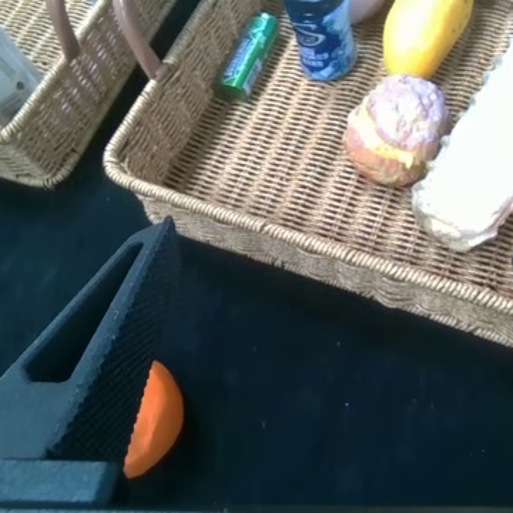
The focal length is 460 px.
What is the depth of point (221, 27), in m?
0.388
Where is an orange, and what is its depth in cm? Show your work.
Pixel: (151, 419)
Edge pixels: (144, 474), (172, 376)
Apparent size = √((172 − 144)² + (474 − 376)²) = 102 px
Actual size ≈ 5.9 cm
Depth = focal length × actual size / apparent size = 460 × 5.9 / 102 = 26.6 cm
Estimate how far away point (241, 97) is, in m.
0.394
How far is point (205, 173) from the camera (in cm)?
38.0
